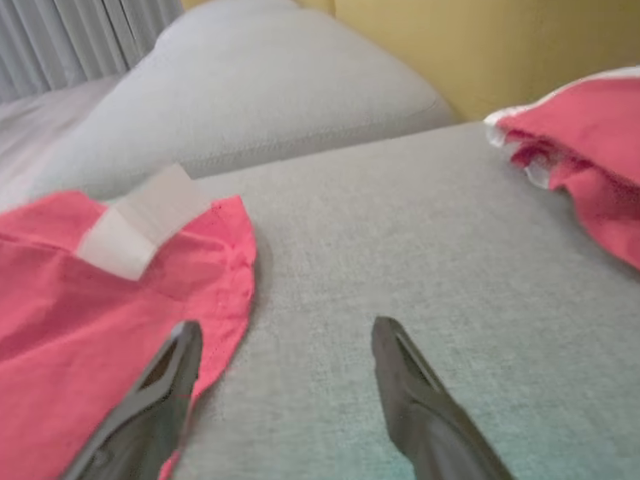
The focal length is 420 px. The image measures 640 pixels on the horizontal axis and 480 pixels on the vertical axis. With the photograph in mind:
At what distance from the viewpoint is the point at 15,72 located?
3.127 metres

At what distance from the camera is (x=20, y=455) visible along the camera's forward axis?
10.8cm

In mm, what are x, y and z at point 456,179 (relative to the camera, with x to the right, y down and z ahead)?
(76, -33, 251)

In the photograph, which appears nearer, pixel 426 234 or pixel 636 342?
pixel 636 342

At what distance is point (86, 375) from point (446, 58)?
1.900 feet

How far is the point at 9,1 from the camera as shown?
2926 millimetres

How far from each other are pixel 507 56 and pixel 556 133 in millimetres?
324

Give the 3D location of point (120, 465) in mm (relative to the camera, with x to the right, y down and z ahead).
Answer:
(-33, 37, 62)

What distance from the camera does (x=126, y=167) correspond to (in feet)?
1.582

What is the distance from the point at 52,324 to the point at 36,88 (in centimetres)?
389.7

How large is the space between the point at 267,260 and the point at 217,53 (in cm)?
72.0

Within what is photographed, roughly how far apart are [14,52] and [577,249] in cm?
398.8

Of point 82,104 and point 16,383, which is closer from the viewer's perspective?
point 16,383

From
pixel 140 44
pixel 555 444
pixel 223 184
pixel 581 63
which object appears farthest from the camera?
pixel 140 44

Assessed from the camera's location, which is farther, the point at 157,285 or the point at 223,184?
the point at 223,184

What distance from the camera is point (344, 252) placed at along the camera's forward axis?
0.654ft

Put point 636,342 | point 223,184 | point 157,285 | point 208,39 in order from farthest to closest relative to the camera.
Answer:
point 208,39 > point 223,184 > point 157,285 > point 636,342

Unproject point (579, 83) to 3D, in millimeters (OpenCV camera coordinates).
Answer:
(137, -82, 244)

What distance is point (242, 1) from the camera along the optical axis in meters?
1.924

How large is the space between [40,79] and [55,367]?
153.34 inches

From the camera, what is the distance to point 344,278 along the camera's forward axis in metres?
0.182

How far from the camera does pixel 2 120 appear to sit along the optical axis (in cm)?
264.1

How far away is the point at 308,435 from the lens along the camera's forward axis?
0.122 metres
